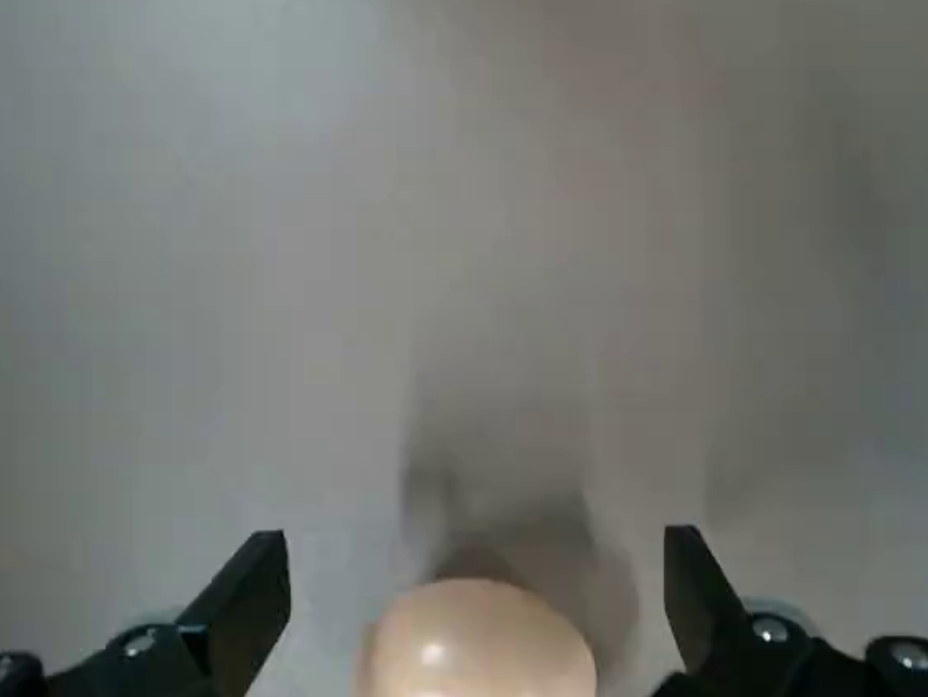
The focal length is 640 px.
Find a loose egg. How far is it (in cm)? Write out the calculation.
Location: (473, 643)
Endpoints: (367, 640), (585, 640)
Apparent size = 585 - 367 = 218 px
True size ≈ 5.2 cm
Distance from the camera = focal length × true size / apparent size = 640 × 5.2 / 218 = 15.3 cm
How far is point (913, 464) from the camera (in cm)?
16.3
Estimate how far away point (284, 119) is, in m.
0.205
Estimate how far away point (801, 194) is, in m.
0.179
